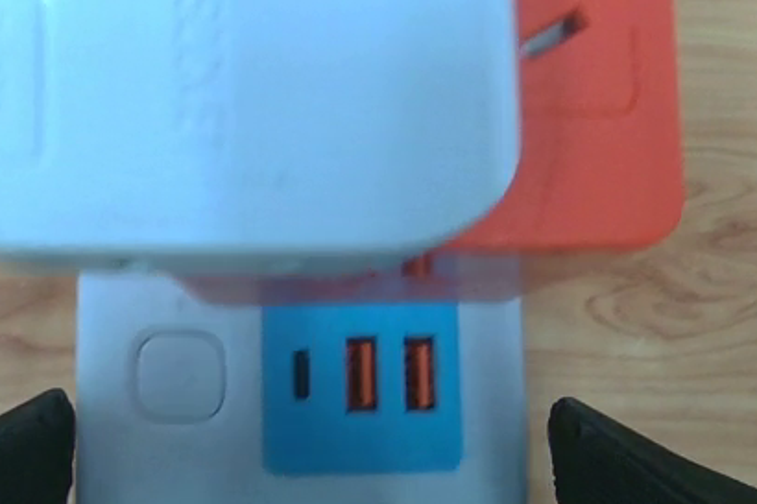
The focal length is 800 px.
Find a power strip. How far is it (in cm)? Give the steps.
Location: (305, 431)
Edge pixels: (79, 425), (525, 454)
Size in the image = sqrt((525 - 79)**2 + (454 - 425)**2) = 447 px
Real size ~ 7.6 cm
Distance from the camera = focal length * real size / size in the image = 800 * 7.6 / 447 = 13.6 cm
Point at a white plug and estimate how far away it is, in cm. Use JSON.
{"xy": [163, 61], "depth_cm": 5.9}
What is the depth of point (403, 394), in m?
0.13
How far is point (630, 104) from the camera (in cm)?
8.0
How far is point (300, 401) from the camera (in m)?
0.13
